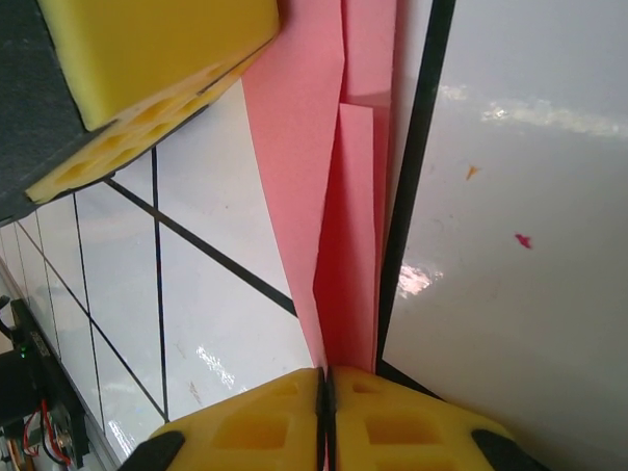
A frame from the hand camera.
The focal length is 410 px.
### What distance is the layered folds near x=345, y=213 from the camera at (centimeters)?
7.9 cm

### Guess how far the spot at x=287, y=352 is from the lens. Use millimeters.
108 mm

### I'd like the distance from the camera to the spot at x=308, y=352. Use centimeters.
10.2 cm

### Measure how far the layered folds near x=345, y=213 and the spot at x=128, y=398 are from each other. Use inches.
8.1 in

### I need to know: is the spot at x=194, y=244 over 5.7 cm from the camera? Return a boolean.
True

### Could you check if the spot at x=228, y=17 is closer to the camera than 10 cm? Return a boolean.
True

